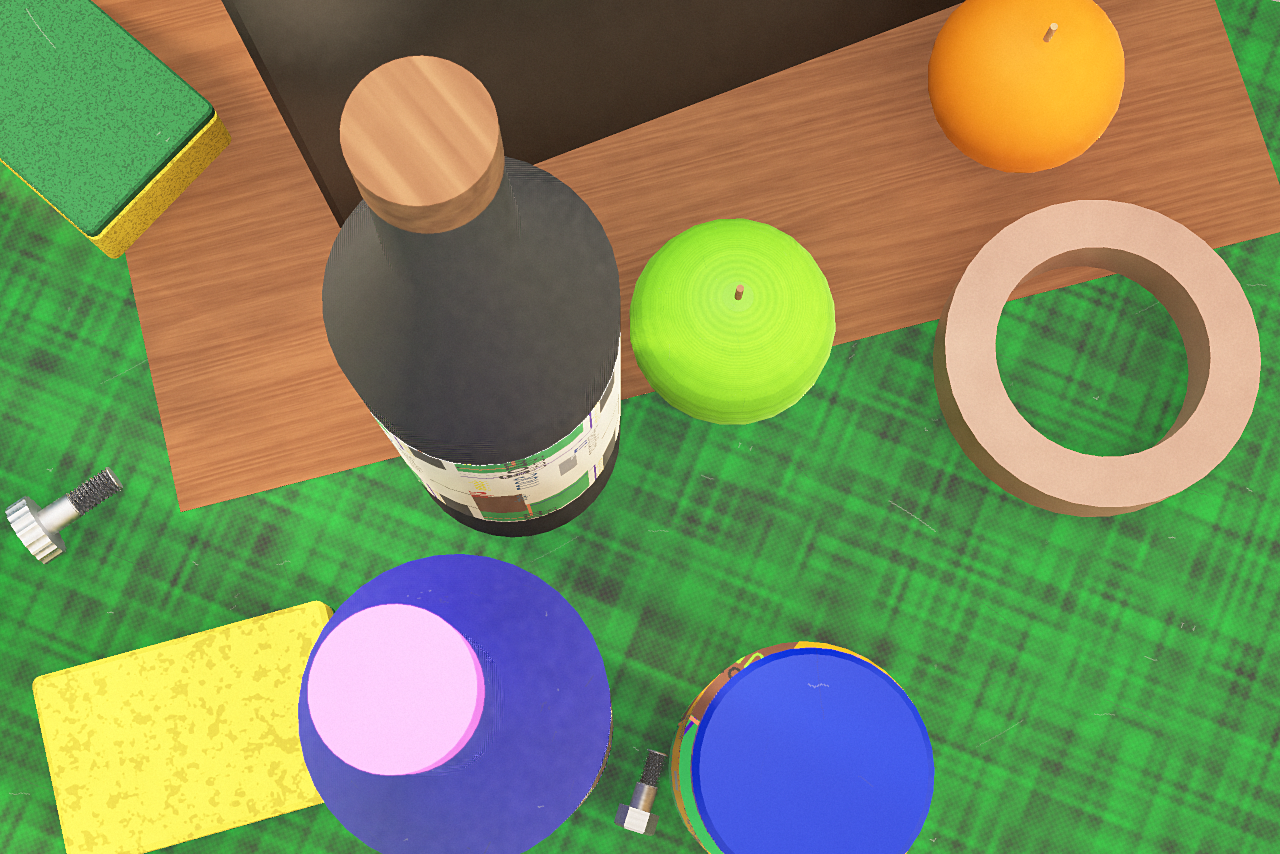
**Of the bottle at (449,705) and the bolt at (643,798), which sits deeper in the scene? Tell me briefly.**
The bolt is the more distant one.

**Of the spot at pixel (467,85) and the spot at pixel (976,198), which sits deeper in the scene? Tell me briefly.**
The spot at pixel (976,198) is the more distant one.

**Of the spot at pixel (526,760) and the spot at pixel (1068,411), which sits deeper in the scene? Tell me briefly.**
The spot at pixel (1068,411) is the more distant one.

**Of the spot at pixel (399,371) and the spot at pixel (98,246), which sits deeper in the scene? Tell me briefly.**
The spot at pixel (98,246) is the more distant one.

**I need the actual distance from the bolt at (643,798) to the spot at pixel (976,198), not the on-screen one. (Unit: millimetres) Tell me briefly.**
Roughly 251 mm in a straight line.

